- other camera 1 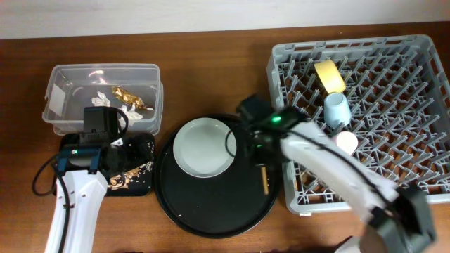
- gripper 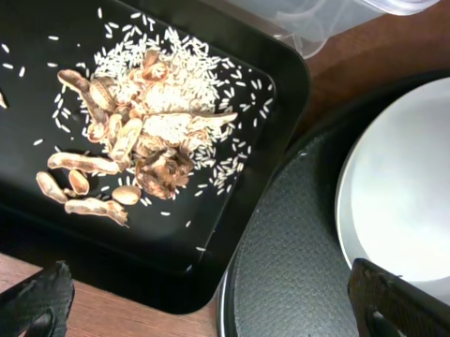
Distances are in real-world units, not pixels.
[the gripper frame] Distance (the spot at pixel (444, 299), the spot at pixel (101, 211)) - 0.290 meters.
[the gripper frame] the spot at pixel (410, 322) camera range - 0.068 meters.
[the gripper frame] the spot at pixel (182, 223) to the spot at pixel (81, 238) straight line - 0.076 meters.
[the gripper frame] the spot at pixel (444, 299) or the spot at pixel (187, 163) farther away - The spot at pixel (444, 299).
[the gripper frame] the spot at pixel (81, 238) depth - 0.222 meters.
